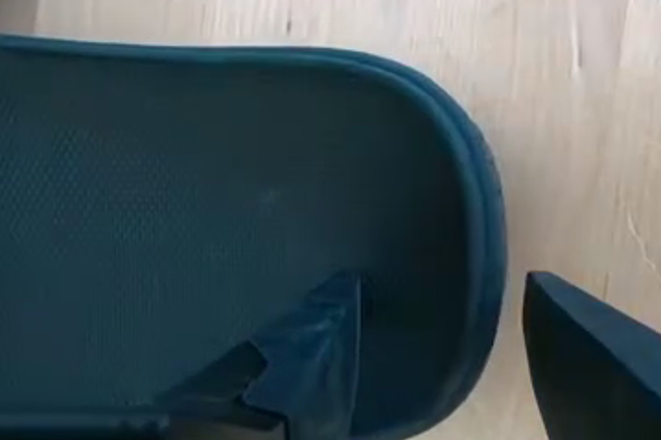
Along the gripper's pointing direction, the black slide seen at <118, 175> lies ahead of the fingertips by 2.1 cm.
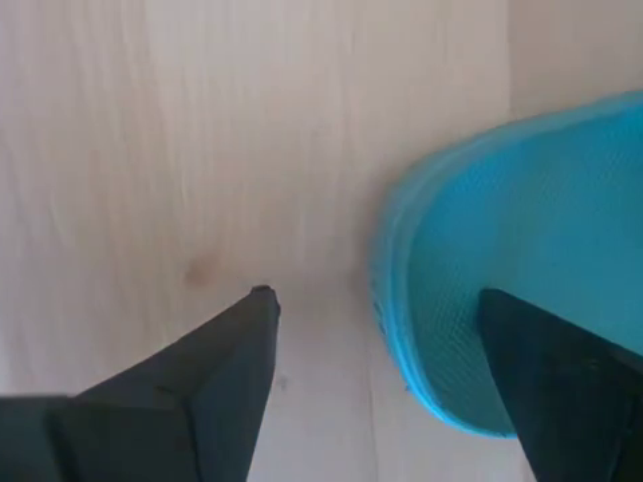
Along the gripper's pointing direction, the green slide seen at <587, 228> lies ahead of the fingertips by 1.5 cm.
